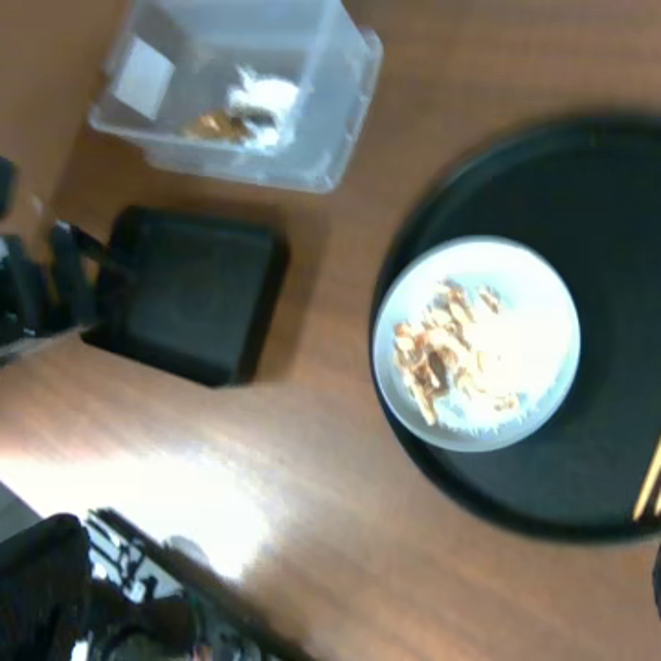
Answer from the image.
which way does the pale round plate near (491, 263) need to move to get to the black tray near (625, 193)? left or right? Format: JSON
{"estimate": "right"}
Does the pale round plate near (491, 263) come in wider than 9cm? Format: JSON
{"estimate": true}
